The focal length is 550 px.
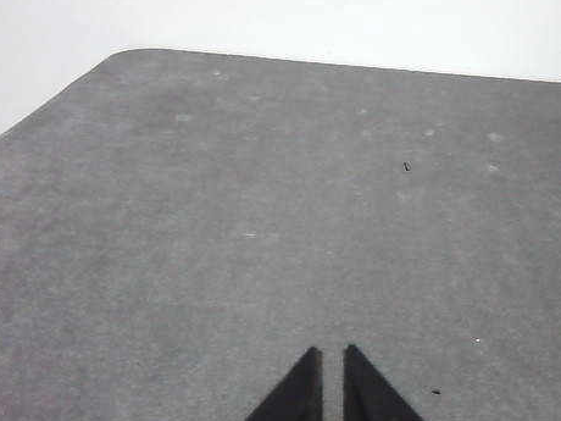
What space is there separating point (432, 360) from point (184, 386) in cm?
12.4

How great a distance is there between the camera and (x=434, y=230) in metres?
0.385

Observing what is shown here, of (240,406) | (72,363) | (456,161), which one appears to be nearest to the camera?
(240,406)

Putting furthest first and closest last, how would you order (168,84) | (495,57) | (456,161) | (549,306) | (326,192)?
1. (495,57)
2. (168,84)
3. (456,161)
4. (326,192)
5. (549,306)

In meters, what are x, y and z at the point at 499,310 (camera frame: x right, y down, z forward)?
(0.128, 0.059, 0.312)

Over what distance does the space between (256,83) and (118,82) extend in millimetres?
148

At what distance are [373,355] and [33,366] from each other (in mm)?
165

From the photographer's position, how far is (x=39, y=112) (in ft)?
1.795

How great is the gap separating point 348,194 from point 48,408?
9.97 inches

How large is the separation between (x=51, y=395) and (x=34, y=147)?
28.0 centimetres

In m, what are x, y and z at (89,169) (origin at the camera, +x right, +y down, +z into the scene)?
(-0.148, -0.032, 0.451)

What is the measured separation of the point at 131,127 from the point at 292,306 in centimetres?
28.6

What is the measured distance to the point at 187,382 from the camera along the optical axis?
0.266 m

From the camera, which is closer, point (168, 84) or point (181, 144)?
point (181, 144)

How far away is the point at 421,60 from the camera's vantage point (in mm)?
699

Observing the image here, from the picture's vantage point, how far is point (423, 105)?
601 millimetres

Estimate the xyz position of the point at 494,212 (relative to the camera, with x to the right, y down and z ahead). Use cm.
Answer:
(16.3, 0.2, 40.9)

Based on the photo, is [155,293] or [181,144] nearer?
[155,293]

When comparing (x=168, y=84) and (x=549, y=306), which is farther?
(x=168, y=84)

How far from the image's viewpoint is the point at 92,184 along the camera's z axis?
1.410ft

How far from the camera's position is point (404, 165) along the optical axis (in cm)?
47.3

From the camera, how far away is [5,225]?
0.381m

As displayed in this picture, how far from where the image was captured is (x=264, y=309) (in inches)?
12.24
